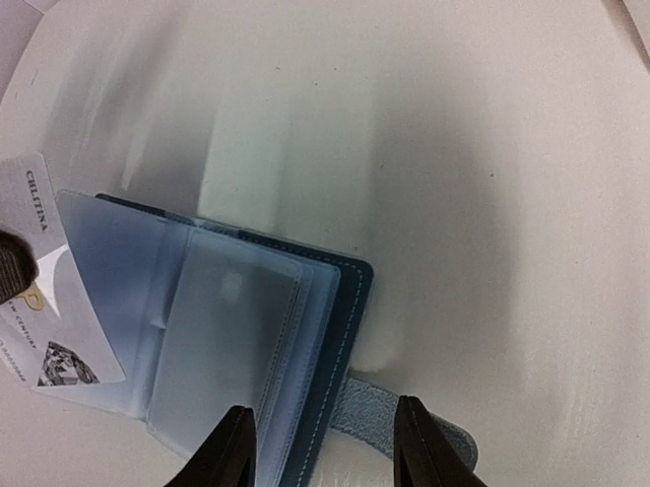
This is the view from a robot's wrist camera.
### How far is the printed white credit card located at column 41, row 198 from me, looking through this camera? A rough figure will do.
Around 8 cm

### How far is the spot at column 579, row 368 from me, looking through this camera? A rough figure will do.
Around 9 cm

### How far is the spot at column 316, row 115 from me, looking through this camera? A rough figure will do.
Around 14 cm

### How far is the spot at column 505, row 166 from me, looking through this camera? A rough figure will do.
Around 11 cm

### How far is the spot at column 166, row 102 from me, looking through this camera? A rough figure will do.
Around 18 cm

### How far is the spot at column 456, row 426 from me, looking through this camera? A rough figure will do.
Around 10 cm

